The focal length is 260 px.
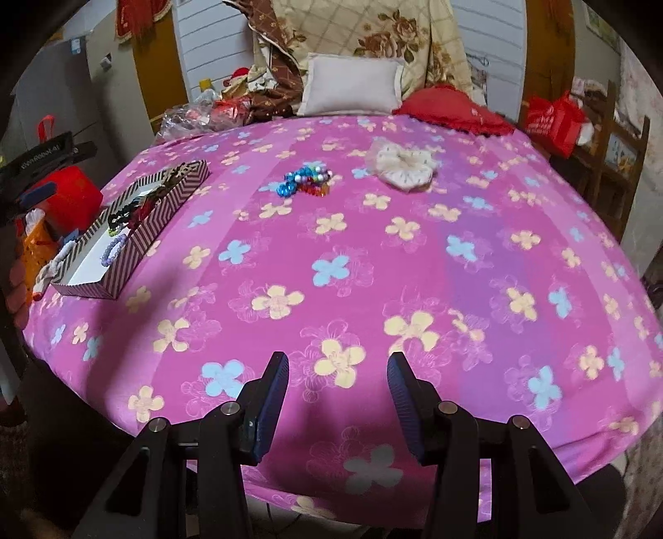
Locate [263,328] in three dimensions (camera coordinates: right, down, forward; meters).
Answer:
(-0.059, 0.029, 0.207)

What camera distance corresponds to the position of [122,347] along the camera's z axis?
0.20 metres

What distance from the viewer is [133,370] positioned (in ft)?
0.60

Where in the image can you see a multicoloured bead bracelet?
(307, 183)

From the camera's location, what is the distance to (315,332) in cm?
20.1

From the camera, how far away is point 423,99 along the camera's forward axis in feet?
2.13

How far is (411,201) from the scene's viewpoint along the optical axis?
0.31m

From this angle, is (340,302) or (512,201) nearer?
(340,302)

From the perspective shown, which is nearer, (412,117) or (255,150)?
(255,150)

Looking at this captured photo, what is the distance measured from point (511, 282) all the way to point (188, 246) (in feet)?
1.25

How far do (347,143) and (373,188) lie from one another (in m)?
0.22

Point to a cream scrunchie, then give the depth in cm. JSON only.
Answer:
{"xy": [404, 166], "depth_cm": 33.5}

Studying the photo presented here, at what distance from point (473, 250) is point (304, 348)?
0.21 metres

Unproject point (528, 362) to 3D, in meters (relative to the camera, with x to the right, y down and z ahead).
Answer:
(0.164, 0.058, 0.164)

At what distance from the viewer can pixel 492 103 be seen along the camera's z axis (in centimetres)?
81.1

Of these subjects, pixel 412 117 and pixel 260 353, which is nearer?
pixel 260 353

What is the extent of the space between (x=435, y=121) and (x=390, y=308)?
701 mm

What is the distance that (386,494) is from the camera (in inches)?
4.76

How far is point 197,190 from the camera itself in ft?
1.31
